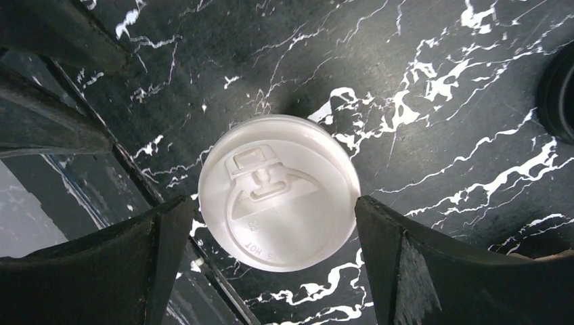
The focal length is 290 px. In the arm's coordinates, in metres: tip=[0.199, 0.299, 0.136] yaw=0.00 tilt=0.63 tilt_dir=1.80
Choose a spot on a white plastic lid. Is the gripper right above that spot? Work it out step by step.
White plastic lid: pixel (279, 191)
Spot straight below the gripper: (272, 200)
Offset right in the picture ≈ 0.004 m
Offset up in the picture ≈ 0.005 m
Picture right, in the arm's axes = (cos(yaw), sin(yaw)) = (cos(0.00), sin(0.00)) = (1.000, 0.000)
Picture up, in the arm's axes = (-sin(yaw), cos(yaw)) = (0.000, 1.000)
Move = offset right * picture right + offset up * picture up = 0.004 * (1.000, 0.000) + 0.005 * (0.000, 1.000) = (0.004, 0.005) m
New position = tip + move = (0.199, 0.299) + (0.004, 0.005) = (0.203, 0.304) m
Length of the move = sqrt(0.004^2 + 0.005^2) = 0.006 m
Lined up (within 0.02 m)? 0.006 < 0.02, so yes
